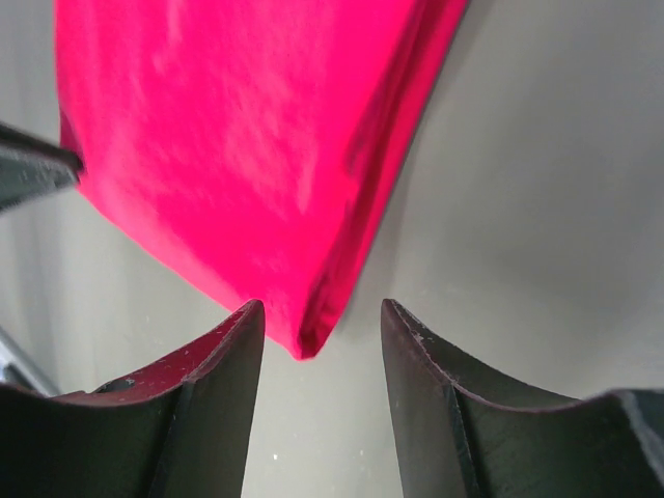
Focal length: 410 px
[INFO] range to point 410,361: 9.8 centimetres
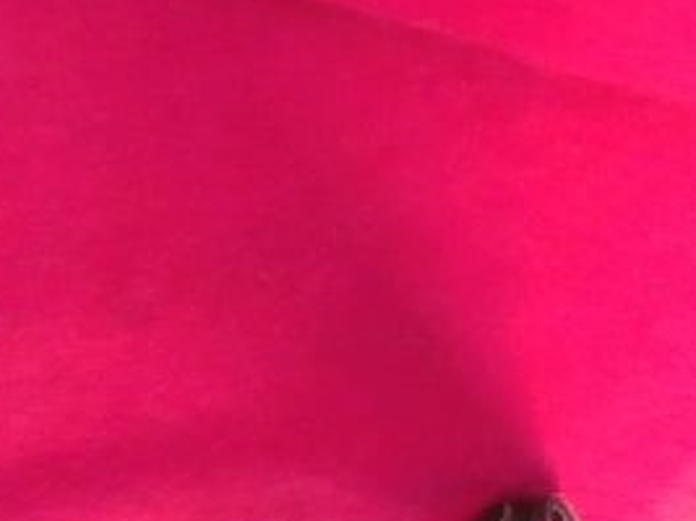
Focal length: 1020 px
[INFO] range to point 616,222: 12.4 centimetres
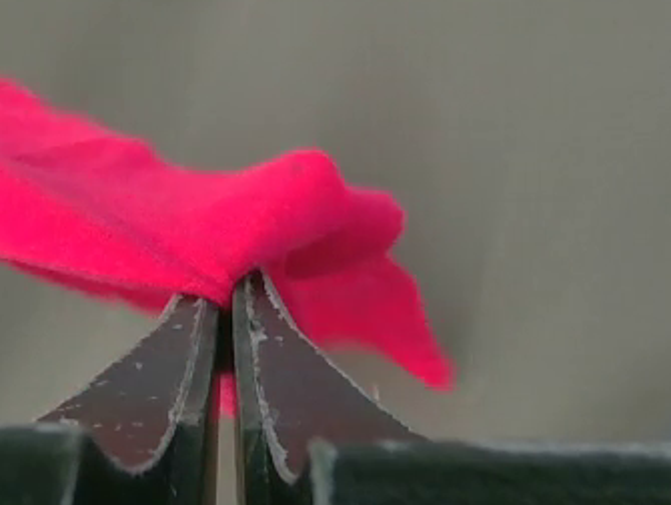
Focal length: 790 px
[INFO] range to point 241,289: 12.6 centimetres
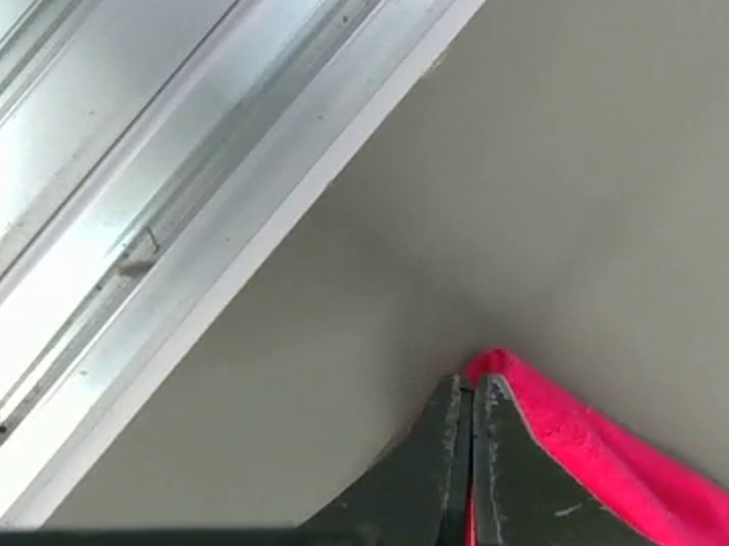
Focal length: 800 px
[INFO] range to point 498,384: 13.6 centimetres
